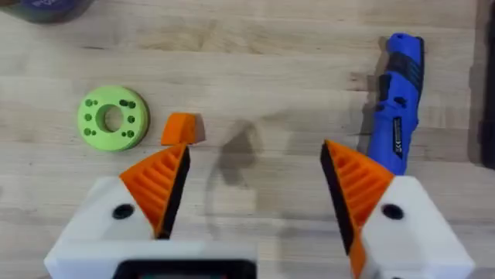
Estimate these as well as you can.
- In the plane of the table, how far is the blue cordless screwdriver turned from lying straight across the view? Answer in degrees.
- About 80°.
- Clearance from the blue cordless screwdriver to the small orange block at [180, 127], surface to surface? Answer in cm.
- About 21.7 centimetres.
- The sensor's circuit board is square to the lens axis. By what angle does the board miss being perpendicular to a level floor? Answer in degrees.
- About 88°.
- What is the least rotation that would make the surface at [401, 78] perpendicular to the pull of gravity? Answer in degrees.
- About 17°.
